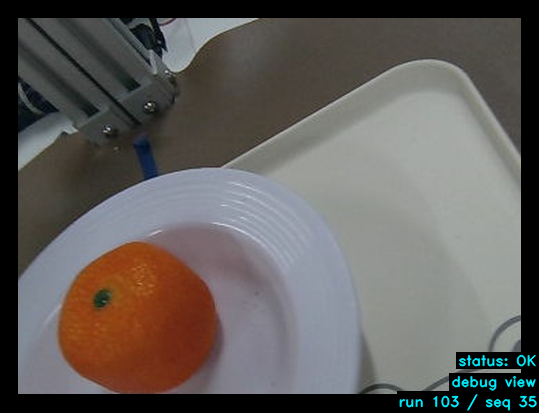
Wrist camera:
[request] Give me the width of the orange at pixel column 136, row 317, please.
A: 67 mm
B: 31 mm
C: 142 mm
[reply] A
